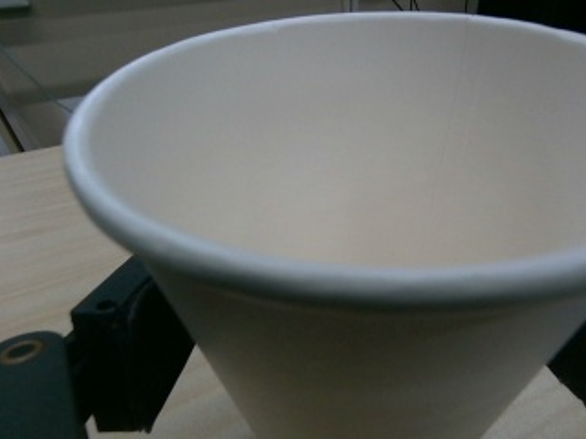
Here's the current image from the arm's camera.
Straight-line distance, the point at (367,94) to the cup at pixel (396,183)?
~0.026 m

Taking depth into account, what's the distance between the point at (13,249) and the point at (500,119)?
~0.232 m

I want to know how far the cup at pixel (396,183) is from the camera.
~0.107 m

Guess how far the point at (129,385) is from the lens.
~0.070 m

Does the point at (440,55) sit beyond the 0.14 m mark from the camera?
no

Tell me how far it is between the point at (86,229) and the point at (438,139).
~0.196 m

